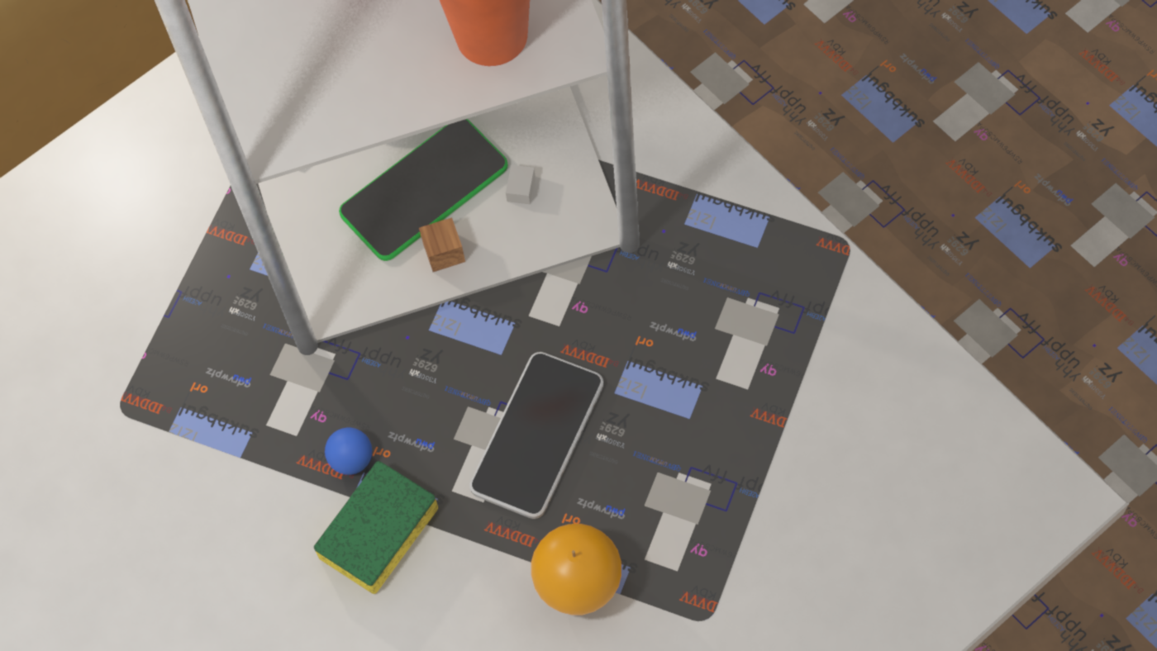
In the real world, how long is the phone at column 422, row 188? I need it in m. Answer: 0.15
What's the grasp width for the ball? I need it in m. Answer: 0.04
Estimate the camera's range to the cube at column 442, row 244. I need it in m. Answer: 1.89
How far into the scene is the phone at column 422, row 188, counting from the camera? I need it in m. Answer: 1.94
